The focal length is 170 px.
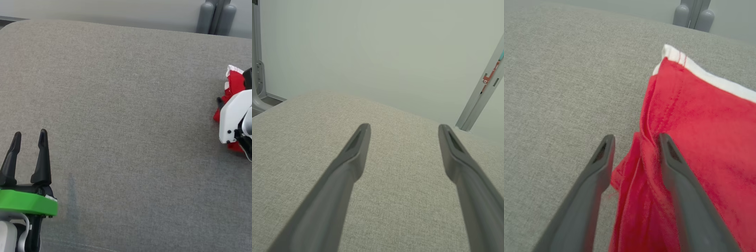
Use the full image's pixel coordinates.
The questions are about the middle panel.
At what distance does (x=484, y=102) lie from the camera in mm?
673

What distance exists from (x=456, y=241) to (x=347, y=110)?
0.318m

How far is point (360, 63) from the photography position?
2.448 ft

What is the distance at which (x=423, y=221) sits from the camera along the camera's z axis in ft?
0.694

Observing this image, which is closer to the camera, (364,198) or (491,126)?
(364,198)

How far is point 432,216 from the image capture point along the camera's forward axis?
0.715 feet

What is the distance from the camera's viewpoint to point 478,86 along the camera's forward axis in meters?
0.650

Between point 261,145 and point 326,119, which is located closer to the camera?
point 261,145

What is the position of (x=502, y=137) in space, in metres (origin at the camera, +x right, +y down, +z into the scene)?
(0.576, 0.055, 0.722)

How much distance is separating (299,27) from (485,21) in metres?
0.745

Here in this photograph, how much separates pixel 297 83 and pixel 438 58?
2.240ft

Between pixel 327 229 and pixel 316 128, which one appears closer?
pixel 327 229

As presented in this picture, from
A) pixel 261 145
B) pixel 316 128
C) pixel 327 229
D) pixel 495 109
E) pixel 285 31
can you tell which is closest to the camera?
pixel 327 229

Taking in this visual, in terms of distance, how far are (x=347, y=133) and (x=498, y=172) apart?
307 millimetres

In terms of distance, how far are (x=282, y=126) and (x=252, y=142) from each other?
53 millimetres

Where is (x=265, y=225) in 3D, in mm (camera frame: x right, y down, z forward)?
(-114, 101, 186)

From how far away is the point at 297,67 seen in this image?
843 millimetres

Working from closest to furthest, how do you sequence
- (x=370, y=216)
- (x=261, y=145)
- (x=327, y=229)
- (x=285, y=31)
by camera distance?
(x=327, y=229)
(x=370, y=216)
(x=261, y=145)
(x=285, y=31)

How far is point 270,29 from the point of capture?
790mm

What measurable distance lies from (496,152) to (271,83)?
1.032 m

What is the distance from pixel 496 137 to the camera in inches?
28.67

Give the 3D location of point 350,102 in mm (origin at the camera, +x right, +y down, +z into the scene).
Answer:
(-68, -61, 446)

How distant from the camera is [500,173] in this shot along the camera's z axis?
31.2cm
